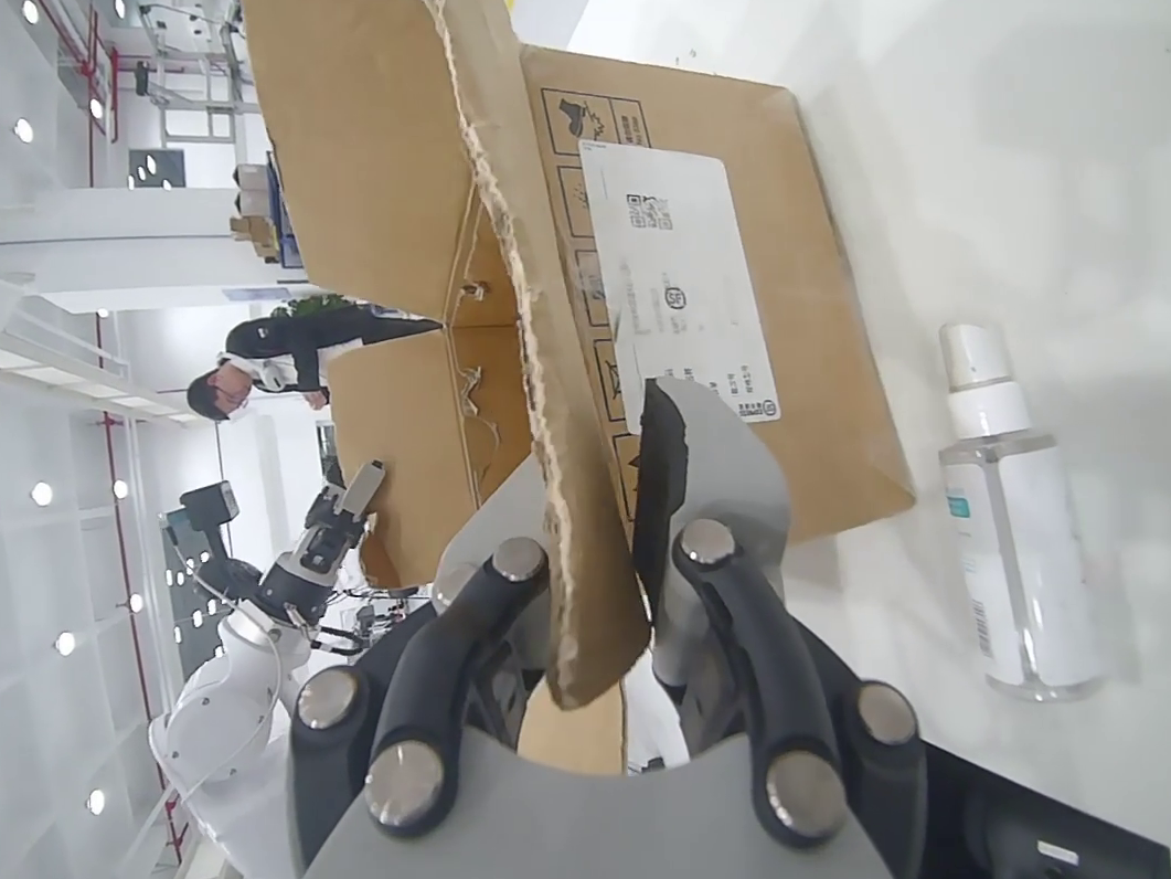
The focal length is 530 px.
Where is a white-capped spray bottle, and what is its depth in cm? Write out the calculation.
Position in the image: (1007, 483)
Endpoints: (974, 325), (1048, 699)
Span in pixels = √((1048 - 974)² + (699 - 325)²) = 381 px
True span ≈ 14.0 cm
Distance from the camera = focal length × true span / span in pixels = 530 × 14.0 / 381 = 19.5 cm
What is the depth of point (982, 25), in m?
0.19
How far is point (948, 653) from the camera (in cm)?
24.3
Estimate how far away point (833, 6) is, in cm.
25.2
